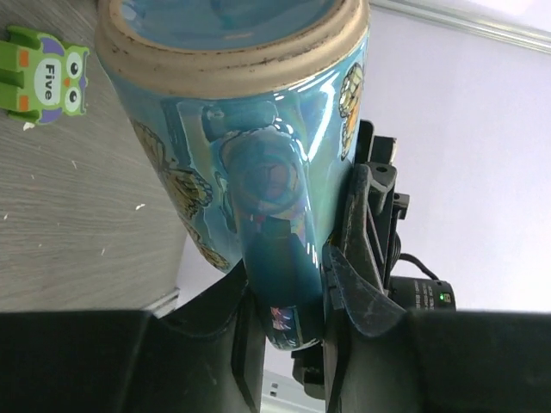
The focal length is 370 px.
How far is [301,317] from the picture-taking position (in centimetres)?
11.3

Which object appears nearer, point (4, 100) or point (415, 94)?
point (4, 100)

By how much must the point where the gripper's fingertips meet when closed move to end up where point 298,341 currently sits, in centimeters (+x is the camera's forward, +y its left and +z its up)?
(-2.9, -0.1, -2.5)

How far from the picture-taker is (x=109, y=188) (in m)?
0.394

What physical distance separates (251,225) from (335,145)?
4.1 centimetres

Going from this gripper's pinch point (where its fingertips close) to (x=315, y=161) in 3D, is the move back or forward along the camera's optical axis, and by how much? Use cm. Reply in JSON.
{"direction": "back", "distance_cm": 3.5}

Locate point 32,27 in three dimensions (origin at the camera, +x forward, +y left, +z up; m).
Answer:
(0.241, 0.152, 0.113)

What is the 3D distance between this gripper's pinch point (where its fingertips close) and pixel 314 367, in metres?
0.199

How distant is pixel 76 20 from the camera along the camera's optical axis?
280mm

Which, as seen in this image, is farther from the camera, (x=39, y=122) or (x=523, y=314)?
(x=39, y=122)

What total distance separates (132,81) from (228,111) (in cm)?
2.5

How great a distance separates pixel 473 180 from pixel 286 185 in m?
0.851

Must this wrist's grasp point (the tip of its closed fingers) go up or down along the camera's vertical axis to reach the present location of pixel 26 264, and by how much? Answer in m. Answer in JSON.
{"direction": "down", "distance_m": 0.025}

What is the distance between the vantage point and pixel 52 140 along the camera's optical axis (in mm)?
288

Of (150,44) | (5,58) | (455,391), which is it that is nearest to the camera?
(455,391)

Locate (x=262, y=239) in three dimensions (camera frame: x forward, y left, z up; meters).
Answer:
(0.098, 0.003, -0.009)

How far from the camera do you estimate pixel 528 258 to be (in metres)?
0.811

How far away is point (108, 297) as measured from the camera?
45.5 centimetres

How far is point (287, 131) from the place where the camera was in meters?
0.098

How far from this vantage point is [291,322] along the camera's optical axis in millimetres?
114

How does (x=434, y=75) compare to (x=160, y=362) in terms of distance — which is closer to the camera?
(x=160, y=362)

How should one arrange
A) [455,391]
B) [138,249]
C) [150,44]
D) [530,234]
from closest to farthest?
[455,391], [150,44], [138,249], [530,234]

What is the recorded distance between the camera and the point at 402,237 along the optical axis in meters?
0.811

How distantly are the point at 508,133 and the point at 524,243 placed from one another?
0.254 meters

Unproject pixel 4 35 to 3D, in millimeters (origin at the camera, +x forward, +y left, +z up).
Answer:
(223, 156, 99)

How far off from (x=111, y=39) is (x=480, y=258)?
2.926ft

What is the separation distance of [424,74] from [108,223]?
0.741 m
